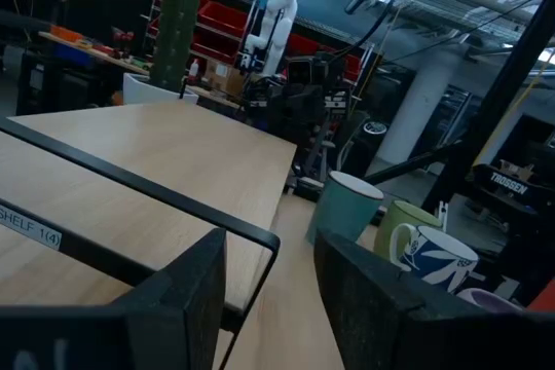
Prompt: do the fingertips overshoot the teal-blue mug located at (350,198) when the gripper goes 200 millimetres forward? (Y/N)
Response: N

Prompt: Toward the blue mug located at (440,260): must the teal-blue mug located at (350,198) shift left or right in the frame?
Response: right

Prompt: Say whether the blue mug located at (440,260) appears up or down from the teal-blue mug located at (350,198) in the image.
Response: down

